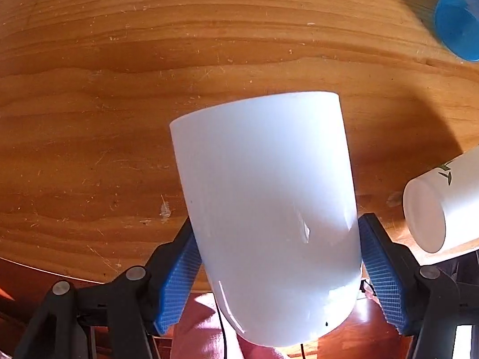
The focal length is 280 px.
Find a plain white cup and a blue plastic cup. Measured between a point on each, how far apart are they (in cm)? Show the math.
Plain white cup: pixel (268, 188), depth ≈ 7.6 cm
Blue plastic cup: pixel (472, 15), depth ≈ 16.1 cm
Offset across the image ≈ 19.4 cm
Depth offset = 16.1 - 7.6 = 8.5 cm
Total distance = sqrt(offset across the image^2 + depth offset^2) = sqrt(19.4^2 + 8.5^2) = 21.2 cm
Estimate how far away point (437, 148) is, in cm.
19.5
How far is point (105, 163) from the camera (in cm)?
14.8
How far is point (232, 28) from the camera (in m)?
0.17
